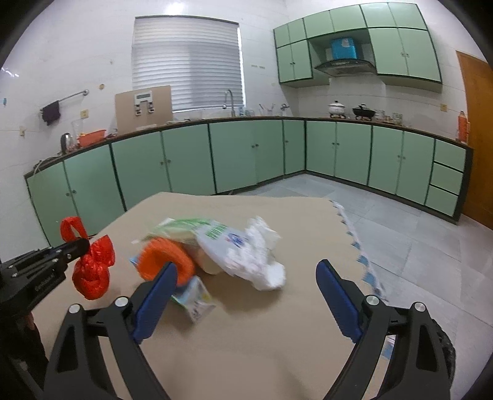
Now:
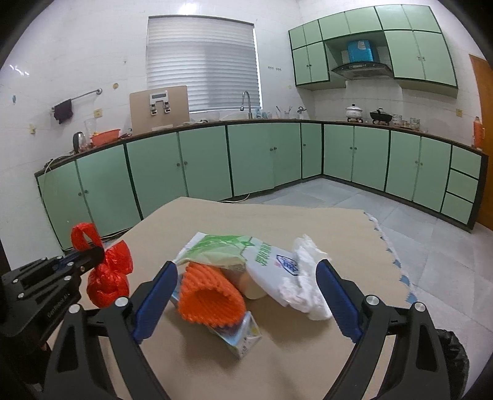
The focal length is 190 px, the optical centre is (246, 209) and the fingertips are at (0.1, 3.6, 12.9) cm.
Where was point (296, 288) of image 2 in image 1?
[238, 257]
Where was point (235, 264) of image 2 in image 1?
[189, 238]
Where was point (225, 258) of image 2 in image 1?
[180, 232]
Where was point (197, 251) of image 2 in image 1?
[160, 229]
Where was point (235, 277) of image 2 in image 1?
[192, 252]
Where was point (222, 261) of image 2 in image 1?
[178, 234]
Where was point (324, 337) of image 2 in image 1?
[272, 309]
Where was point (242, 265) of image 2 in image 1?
[195, 239]
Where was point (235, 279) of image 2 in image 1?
[192, 254]
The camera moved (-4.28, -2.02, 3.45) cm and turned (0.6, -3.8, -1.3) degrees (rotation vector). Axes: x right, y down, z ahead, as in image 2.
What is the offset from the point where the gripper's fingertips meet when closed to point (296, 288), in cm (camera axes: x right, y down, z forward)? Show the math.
Match in image 1: (238, 257)
Lens distortion: too large to triangulate
Depth by eye ≈ 15.9 cm
Right of the camera ≈ 4.5 cm
Down from the camera ≈ 7.3 cm
From the fingertips = (right, down, depth) − fingertips = (4.5, 7.3, 15.9) − (0.1, 3.6, 12.9) = (4.4, 3.7, 3.0) cm
Between the fingers? no
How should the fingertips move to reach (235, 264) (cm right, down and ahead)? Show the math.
Match in image 1: (189, 238)
Lens distortion: too large to triangulate
Depth by eye ≈ 17.8 cm
Right of the camera ≈ -1.1 cm
Down from the camera ≈ 5.3 cm
From the fingertips = (right, down, depth) − fingertips = (-1.1, 5.3, 17.8) − (0.1, 3.6, 12.9) = (-1.2, 1.7, 4.9) cm
Between the fingers? no
